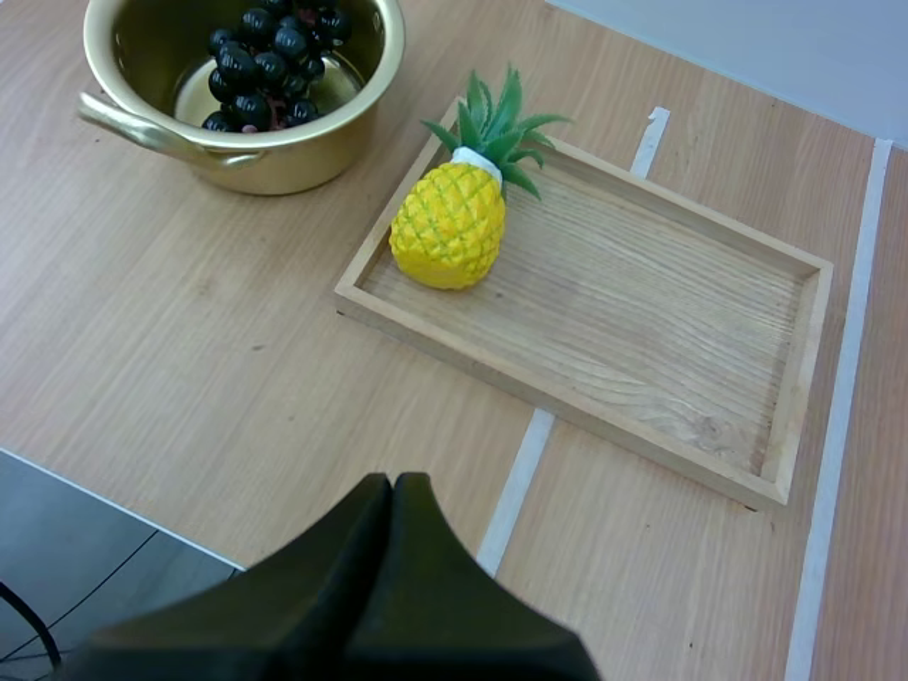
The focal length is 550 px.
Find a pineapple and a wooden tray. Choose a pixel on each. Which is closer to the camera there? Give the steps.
Pineapple: at (449, 223), depth ≈ 27.1 cm
Wooden tray: at (641, 315), depth ≈ 33.1 cm
Comparison: 27.1 < 33.1
Closer to the camera: pineapple
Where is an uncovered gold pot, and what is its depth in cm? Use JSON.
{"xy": [149, 63], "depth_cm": 32.5}
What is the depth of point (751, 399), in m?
0.32
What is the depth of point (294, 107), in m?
0.33
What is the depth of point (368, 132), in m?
0.34
